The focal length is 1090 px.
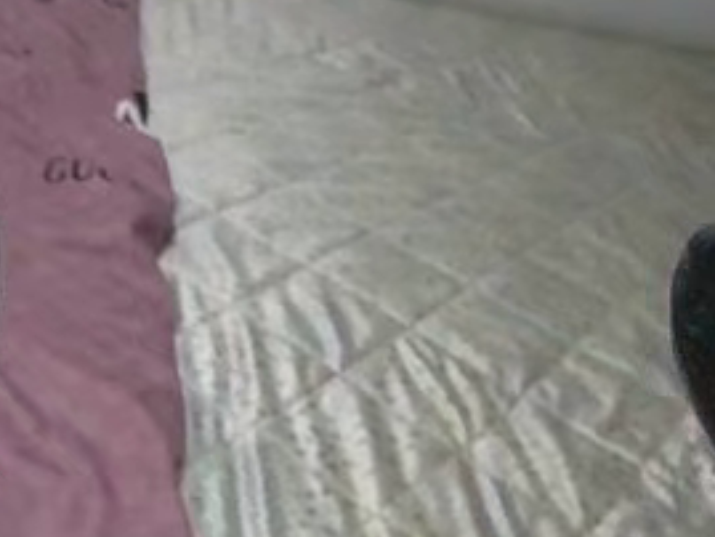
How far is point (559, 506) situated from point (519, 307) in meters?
0.23

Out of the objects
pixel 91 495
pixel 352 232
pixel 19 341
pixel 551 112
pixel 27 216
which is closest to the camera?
pixel 91 495

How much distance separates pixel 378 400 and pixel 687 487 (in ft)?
0.71

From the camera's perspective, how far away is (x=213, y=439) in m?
0.67

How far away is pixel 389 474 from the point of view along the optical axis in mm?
690

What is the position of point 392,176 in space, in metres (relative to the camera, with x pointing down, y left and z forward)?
(-0.089, -0.031, 1.037)

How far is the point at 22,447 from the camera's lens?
0.58 m

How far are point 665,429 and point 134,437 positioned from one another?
0.41 m

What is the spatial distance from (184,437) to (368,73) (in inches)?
26.84

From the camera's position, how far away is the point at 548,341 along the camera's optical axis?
2.850 feet

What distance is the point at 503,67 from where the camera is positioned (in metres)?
1.38

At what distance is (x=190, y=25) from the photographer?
1221 millimetres

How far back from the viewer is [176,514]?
56.9 centimetres

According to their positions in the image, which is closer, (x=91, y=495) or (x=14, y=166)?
(x=91, y=495)

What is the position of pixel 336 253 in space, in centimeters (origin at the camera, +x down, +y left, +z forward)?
(-1.3, 1.9, 89.1)

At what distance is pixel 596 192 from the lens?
1.14 metres

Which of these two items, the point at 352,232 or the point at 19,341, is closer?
the point at 19,341

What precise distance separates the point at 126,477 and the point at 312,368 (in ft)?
0.67

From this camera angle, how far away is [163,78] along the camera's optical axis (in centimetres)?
108.1

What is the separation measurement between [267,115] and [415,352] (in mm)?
369

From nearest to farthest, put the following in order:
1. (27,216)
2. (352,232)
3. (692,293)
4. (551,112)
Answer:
(692,293) < (27,216) < (352,232) < (551,112)

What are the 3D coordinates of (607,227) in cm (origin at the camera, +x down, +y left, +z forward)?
(-4.2, -24.1, 107.6)

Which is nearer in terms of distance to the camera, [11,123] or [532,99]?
[11,123]
